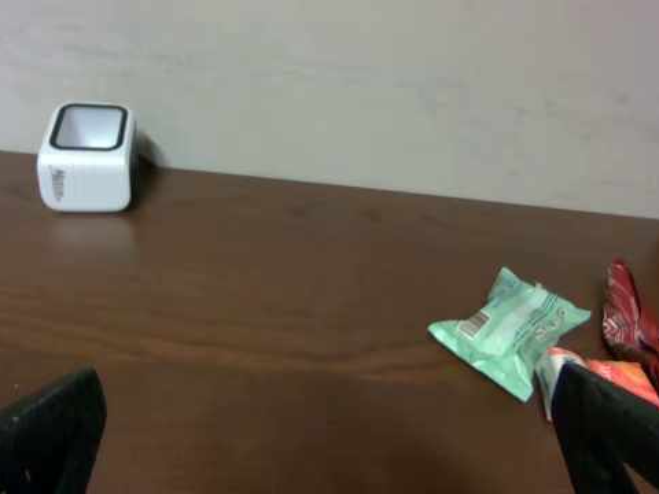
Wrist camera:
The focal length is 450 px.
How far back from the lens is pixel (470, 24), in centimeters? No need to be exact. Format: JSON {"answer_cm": 53}
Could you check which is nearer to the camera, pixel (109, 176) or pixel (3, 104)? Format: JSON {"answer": "pixel (109, 176)"}
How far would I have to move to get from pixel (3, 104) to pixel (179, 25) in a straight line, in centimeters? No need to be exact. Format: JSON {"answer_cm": 25}
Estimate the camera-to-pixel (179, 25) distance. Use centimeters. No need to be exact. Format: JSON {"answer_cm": 51}
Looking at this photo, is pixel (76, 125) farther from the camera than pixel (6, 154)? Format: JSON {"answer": false}
